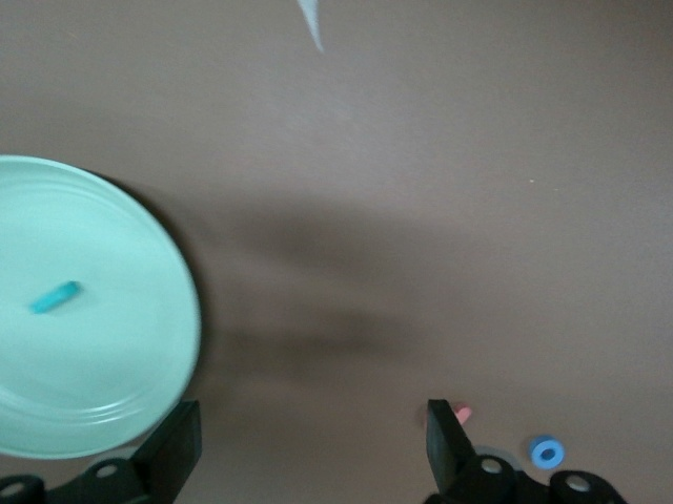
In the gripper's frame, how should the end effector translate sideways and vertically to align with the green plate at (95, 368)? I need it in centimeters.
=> Left 16.0 cm and down 2.6 cm
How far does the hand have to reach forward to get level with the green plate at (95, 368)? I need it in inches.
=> 4.5 in
